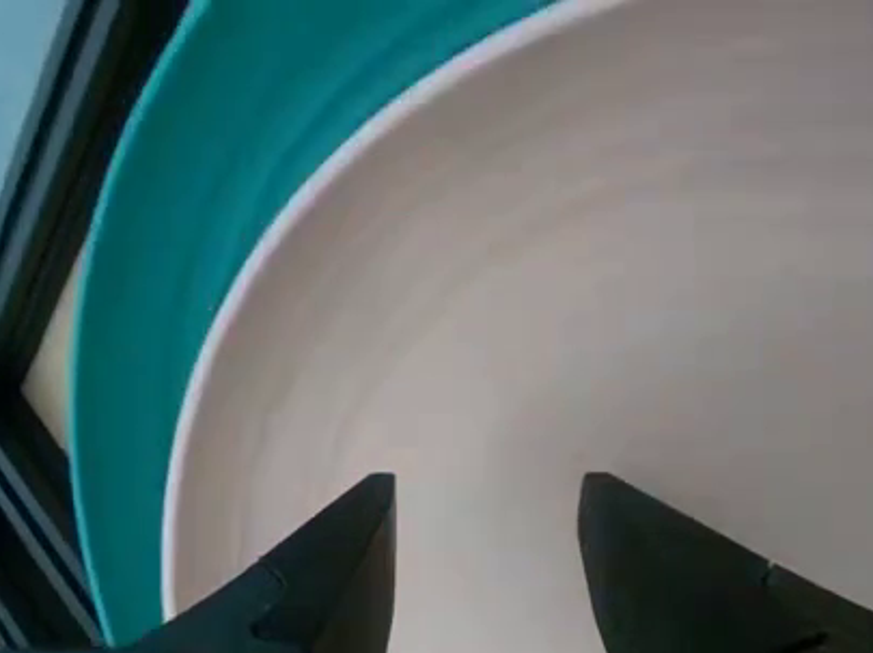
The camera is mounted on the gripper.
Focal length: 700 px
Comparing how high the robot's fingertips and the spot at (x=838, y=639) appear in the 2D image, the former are higher.
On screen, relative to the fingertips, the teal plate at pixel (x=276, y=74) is higher.
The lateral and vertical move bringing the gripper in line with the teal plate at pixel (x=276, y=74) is 4 cm left and 7 cm up.
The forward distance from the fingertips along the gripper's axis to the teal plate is 6 cm.
